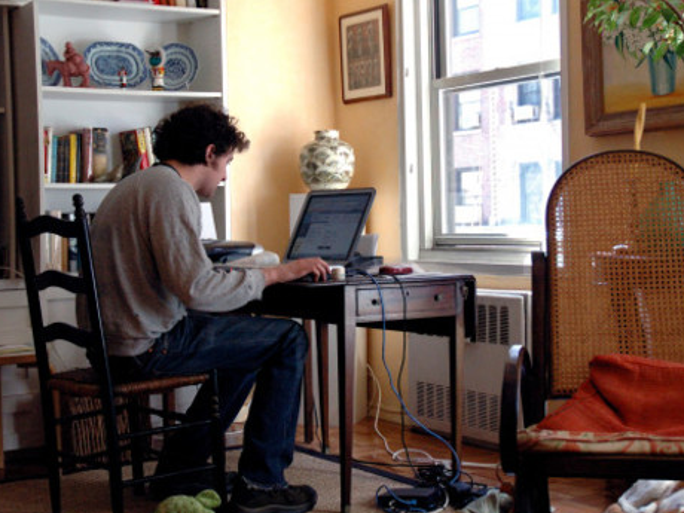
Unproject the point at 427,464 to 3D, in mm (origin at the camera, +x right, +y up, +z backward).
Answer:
(304, -741, -3832)

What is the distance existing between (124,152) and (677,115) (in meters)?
2.26

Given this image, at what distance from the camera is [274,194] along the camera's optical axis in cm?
493

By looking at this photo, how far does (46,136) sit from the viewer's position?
424 centimetres

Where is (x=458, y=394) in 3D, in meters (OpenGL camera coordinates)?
(0.37, -0.44, -3.45)

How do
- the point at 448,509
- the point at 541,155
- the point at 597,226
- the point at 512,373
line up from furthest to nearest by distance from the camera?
1. the point at 541,155
2. the point at 448,509
3. the point at 597,226
4. the point at 512,373

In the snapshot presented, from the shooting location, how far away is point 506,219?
172 inches

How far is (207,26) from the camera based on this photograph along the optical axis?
4.59m

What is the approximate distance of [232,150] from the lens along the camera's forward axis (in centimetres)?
335

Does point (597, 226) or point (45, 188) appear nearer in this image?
point (597, 226)

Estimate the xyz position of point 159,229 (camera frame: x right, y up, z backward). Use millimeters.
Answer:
(-510, 75, -2990)

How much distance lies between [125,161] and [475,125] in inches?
58.2

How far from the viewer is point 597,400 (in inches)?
92.2

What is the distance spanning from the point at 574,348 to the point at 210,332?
1.13 m

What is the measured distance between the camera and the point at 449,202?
4.68 meters

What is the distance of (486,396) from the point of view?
4.10 meters

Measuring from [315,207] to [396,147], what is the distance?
1010mm

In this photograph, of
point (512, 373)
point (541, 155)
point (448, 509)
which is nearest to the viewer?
point (512, 373)

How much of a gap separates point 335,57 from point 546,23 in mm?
1296

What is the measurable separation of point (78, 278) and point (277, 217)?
6.76 feet

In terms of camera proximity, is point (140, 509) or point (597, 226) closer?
point (597, 226)

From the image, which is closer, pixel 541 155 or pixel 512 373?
pixel 512 373

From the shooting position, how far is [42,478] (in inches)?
148
